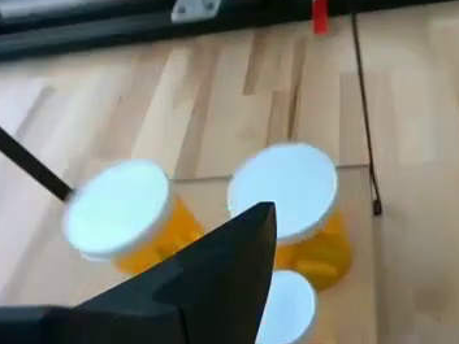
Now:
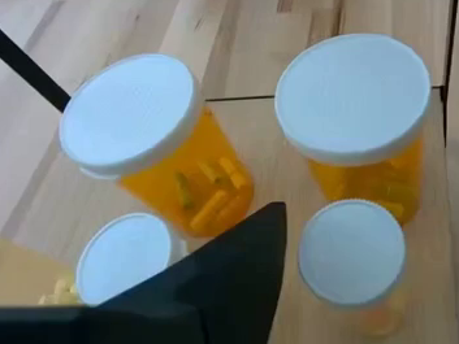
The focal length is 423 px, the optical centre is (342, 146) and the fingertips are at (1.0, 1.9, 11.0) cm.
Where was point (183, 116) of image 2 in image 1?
[162, 211]
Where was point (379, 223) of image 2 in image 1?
[301, 288]
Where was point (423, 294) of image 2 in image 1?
[348, 337]
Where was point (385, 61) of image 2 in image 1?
[308, 167]
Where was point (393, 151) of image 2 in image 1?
[312, 234]
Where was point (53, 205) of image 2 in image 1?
[49, 279]
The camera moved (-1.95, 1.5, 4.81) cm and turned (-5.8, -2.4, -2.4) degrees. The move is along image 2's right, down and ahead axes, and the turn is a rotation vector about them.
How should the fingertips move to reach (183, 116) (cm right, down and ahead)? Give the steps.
Match in image 1: (162, 211)
Lens distortion: small
Corrected for the turn = (162, 211) rotated by (5.8, 2.4, 2.4) degrees = (183, 160)
Parallax in y = 160 - 116 = 44 px
Pixels from centre = 160 - 146 = 14 px
Depth = (focal length · move down - pixels from centre · move ahead) / parallax = (423 · 1.5 - 14 · 4.81) / 44 = (634.5 - 67.34) / 44 = 567.16 / 44 = 12.9 cm
Right of the camera = (x - centre x) · depth / focal length = (183 - 342) · 12.9 / 423 = -4.8 cm
Down from the camera = (y - centre y) · depth / focal length = (116 - 146) · 12.9 / 423 = -0.9 cm
Offset = (right, down, depth) - fingertips = (-4.8, -0.9, 12.9) - (1.0, 1.9, 11.0) = (-5.8, -2.8, 1.9) cm
Between the fingers? no
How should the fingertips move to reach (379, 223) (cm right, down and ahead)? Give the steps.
Match in image 1: (301, 288)
Lens distortion: small
Corrected for the turn = (301, 288) rotated by (5.8, 2.4, 2.4) degrees = (315, 240)
Parallax in x = 315 - 379 = -64 px
Pixels from centre = 315 - 342 = -27 px
Depth = (focal length · move right - pixels from centre · move ahead) / parallax = (423 · (-1.95) - (-27) · 4.81) / (-64) = (-824.85 - (-129.87)) / (-64) = -694.98 / (-64) = 10.9 cm
Right of the camera = (x - centre x) · depth / focal length = (379 - 342) · 10.9 / 423 = 1.0 cm
Down from the camera = (y - centre y) · depth / focal length = (223 - 146) · 10.9 / 423 = 2.0 cm
Offset = (right, down, depth) - fingertips = (1.0, 2.0, 10.9) - (1.0, 1.9, 11.0) = (0.0, 0.1, -0.1) cm
Between the fingers? yes
